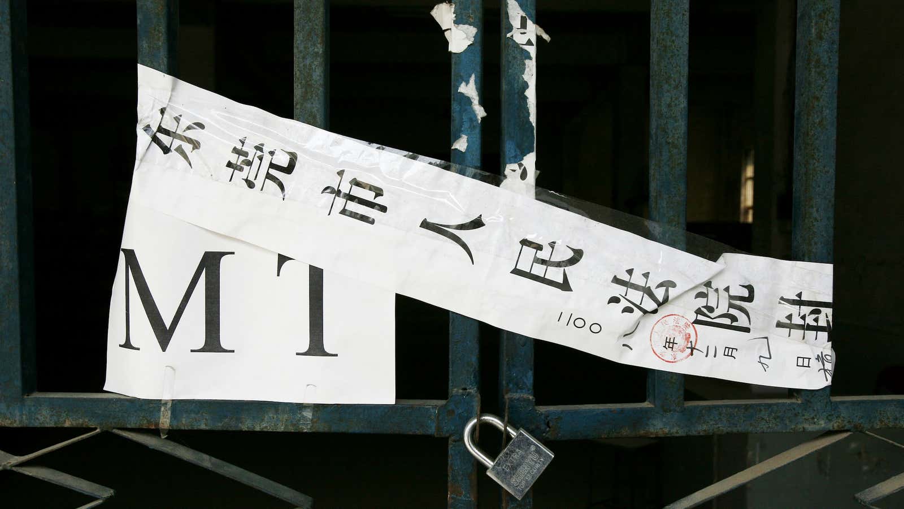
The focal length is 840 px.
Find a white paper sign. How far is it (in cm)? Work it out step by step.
Pixel: (436, 236)
Edge pixels: (138, 132), (831, 355)
Size in pixels = sqrt((831 - 138)**2 + (355 - 132)**2) = 728 px
Actual size ~ 61.6 cm
Distance from the camera = focal length * actual size / size in pixels = 840 * 61.6 / 728 = 71.1 cm
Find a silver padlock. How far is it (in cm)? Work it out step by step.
Pixel: (511, 457)
Edge pixels: (468, 423), (538, 477)
Size in pixels = sqrt((538 - 468)**2 + (477 - 423)**2) = 88 px
Actual size ~ 7.2 cm
Distance from the camera = focal length * actual size / size in pixels = 840 * 7.2 / 88 = 68.7 cm
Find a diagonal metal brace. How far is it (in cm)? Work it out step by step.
Pixel: (218, 467)
Edge pixels: (113, 429), (312, 504)
Size in pixels = sqrt((312 - 113)**2 + (504 - 429)**2) = 213 px
Actual size ~ 18.0 cm
Distance from the camera = focal length * actual size / size in pixels = 840 * 18.0 / 213 = 71.0 cm
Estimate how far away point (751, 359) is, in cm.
73.3
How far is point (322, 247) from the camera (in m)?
0.709
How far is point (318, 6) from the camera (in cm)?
70.3
